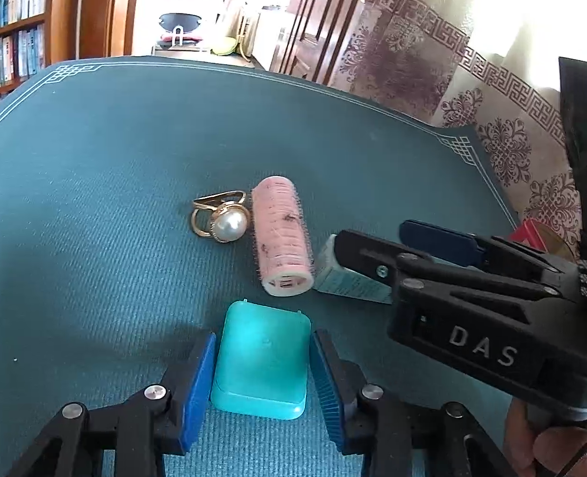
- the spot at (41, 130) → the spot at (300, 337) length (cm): 28.4
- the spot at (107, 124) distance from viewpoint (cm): 20.2
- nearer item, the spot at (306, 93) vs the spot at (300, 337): spot at (300, 337)
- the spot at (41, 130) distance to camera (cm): 17.6
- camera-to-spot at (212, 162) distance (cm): 20.5
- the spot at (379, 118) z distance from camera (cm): 39.3
